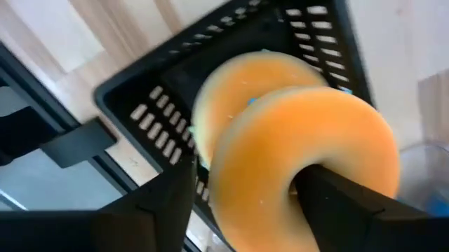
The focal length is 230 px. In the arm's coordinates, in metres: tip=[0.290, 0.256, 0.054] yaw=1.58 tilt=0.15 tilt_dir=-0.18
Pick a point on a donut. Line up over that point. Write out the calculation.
Donut: at (309, 154)
Where the gripper would land: (246, 166)
Error right in the picture ≈ 0.021 m
Error up in the picture ≈ 0.020 m
Picture right, in the arm's axes = (cos(yaw), sin(yaw)) = (cos(1.58), sin(1.58)) = (-0.009, 1.000)
Picture up, in the arm's axes = (-sin(yaw), cos(yaw)) = (-1.000, -0.009)
Move = error right * picture right + error up * picture up = 0.021 * (-0.009, 1.000) + 0.020 * (-1.000, -0.009) = (-0.020, 0.021) m
Goal = tip + move = (0.290, 0.256) + (-0.020, 0.021) = (0.270, 0.277) m
Length of the move = sqrt((-0.020)^2 + 0.021^2) = 0.029 m
Already lined up (within 0.02 m)? 0.029 >= 0.02, so no
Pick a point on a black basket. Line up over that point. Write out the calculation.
Black basket: at (132, 105)
Where the gripper would land: (246, 166)
Error right in the picture ≈ -0.059 m
Error up in the picture ≈ 0.023 m
Picture right, in the arm's axes = (cos(yaw), sin(yaw)) = (cos(1.58), sin(1.58)) = (-0.009, 1.000)
Picture up, in the arm's axes = (-sin(yaw), cos(yaw)) = (-1.000, -0.009)
Move = error right * picture right + error up * picture up = -0.059 * (-0.009, 1.000) + 0.023 * (-1.000, -0.009) = (-0.022, -0.059) m
Goal = tip + move = (0.290, 0.256) + (-0.022, -0.059) = (0.268, 0.197) m
Length of the move = sqrt((-0.022)^2 + (-0.059)^2) = 0.063 m
Already lined up (within 0.02 m)? 0.063 >= 0.02, so no
